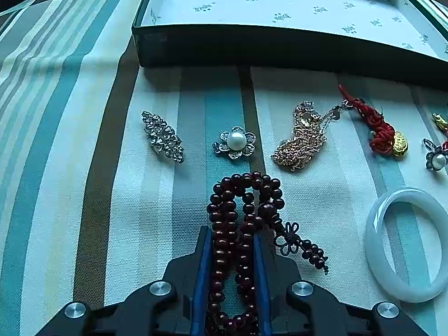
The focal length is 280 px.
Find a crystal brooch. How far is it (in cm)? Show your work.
Pixel: (162, 137)
Edges: (150, 145), (173, 129)
Size in the image = √((173 − 150)² + (145 − 129)²) = 28 px
Actual size ≈ 1.6 cm
Distance = focal length × actual size / size in the image = 280 × 1.6 / 28 = 16.0 cm
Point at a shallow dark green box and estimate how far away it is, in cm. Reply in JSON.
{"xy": [277, 47], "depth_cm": 17.9}
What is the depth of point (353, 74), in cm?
20.4
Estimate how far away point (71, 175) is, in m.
0.141
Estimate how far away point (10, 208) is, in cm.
12.6
